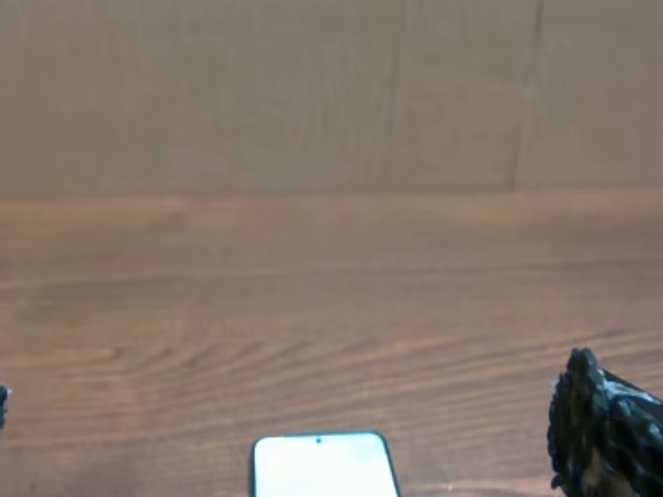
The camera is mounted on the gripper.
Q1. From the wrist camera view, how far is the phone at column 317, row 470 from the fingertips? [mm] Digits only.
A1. 250

